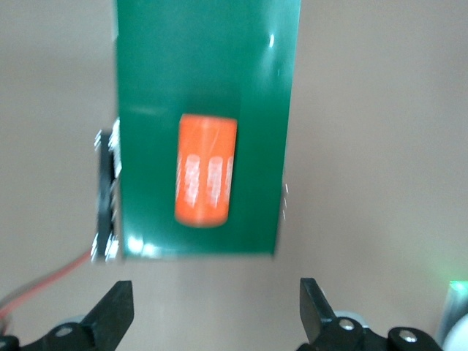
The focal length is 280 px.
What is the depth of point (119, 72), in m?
0.230
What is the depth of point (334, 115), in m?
0.337
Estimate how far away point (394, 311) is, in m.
0.432
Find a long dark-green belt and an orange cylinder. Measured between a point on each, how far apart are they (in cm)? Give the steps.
Long dark-green belt: at (208, 66), depth ≈ 23.7 cm
Orange cylinder: at (207, 169), depth ≈ 24.1 cm
Difference across the image ≈ 8.6 cm
Depth difference = 24.1 - 23.7 = 0.4 cm
Distance = sqrt(difference across the image^2 + depth difference^2) = sqrt(8.6^2 + 0.4^2) = 8.6 cm
